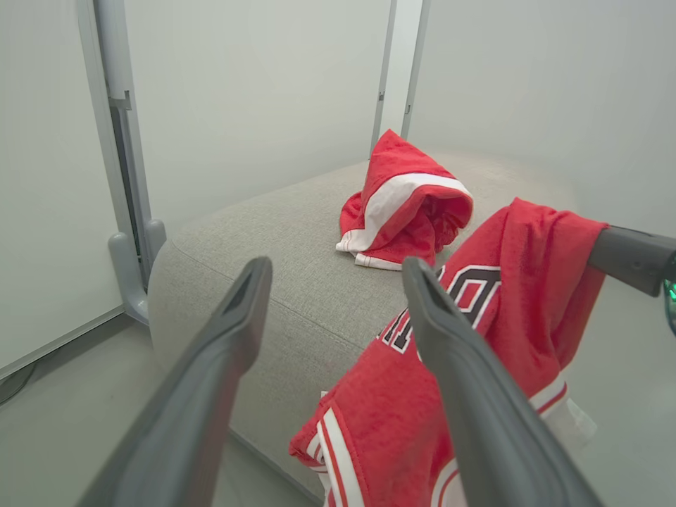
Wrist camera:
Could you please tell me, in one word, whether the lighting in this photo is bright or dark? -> Bright
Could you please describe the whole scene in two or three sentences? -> A rounded, light grey fabric seat stands on a pale floor in front of plain white panels with metal-coloured frames. A crumpled red garment with white trim rests on the seat, while another red garment with black and white lettering is draped over a dark grey part on the right. Two dark grey gripper fingers reach in from the bottom of the view.
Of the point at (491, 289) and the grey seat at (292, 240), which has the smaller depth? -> The point at (491, 289)
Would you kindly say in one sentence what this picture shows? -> A gripper's two dark grey fingers are in front of a light grey upholstered seat, with one red and white garment lying on the seat and another hanging from a dark grey arm-like part at the right.
